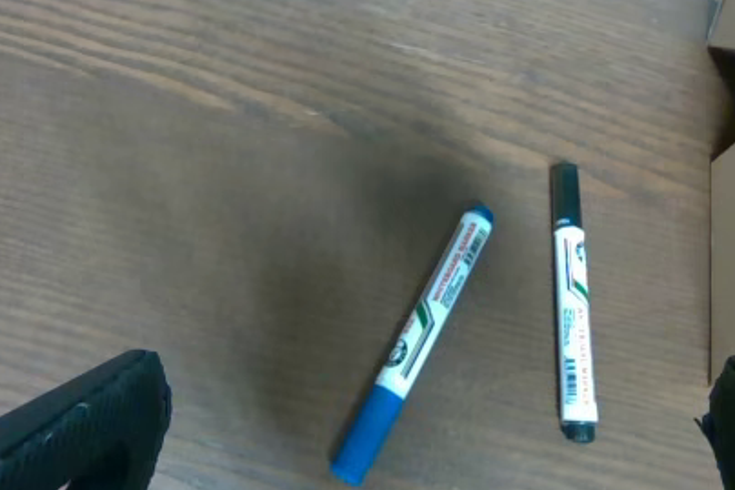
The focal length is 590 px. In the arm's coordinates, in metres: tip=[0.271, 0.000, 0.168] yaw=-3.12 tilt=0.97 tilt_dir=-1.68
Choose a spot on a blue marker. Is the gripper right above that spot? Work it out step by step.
Blue marker: pixel (381, 410)
Spot straight below the gripper: (352, 453)
Offset right in the picture ≈ 0.010 m
Offset up in the picture ≈ 0.016 m
Picture right, in the arm's axes = (cos(yaw), sin(yaw)) = (cos(-3.12), sin(-3.12)) = (-1.000, -0.022)
Picture up, in the arm's axes = (-sin(yaw), cos(yaw)) = (0.022, -1.000)
Move = offset right × picture right + offset up × picture up = 0.010 × (-1.000, -0.022) + 0.016 × (0.022, -1.000) = (-0.010, -0.016) m
Goal = tip + move = (0.271, 0.000) + (-0.010, -0.016) = (0.261, -0.016) m
Length of the move = √((-0.010)² + (-0.016)²) = 0.019 m
Lined up (within 0.02 m)? 0.019 < 0.02, so yes
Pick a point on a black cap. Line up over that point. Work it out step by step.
Black cap: pixel (566, 184)
Spot straight below the gripper: (352, 453)
Offset right in the picture ≈ 0.105 m
Offset up in the picture ≈ 0.133 m
Picture right, in the arm's axes = (cos(yaw), sin(yaw)) = (cos(-3.12), sin(-3.12)) = (-1.000, -0.022)
Picture up, in the arm's axes = (-sin(yaw), cos(yaw)) = (0.022, -1.000)
Move = offset right × picture right + offset up × picture up = 0.105 × (-1.000, -0.022) + 0.133 × (0.022, -1.000) = (-0.102, -0.135) m
Goal = tip + move = (0.271, 0.000) + (-0.102, -0.135) = (0.169, -0.135) m
Length of the move = √((-0.102)² + (-0.135)²) = 0.169 m
Lined up before the move (within 0.02 m)? 0.169 ≥ 0.02, so no
